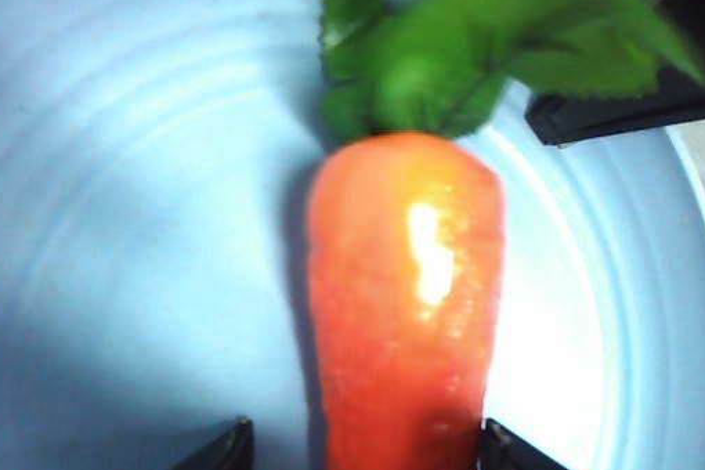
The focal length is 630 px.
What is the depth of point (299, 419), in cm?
14.0
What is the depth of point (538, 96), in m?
0.156
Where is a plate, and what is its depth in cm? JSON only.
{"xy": [122, 140], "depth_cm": 12.7}
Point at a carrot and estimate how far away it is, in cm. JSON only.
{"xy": [407, 209], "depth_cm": 11.5}
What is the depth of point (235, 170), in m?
0.135
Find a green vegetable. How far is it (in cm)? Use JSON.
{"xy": [426, 68], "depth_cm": 11.9}
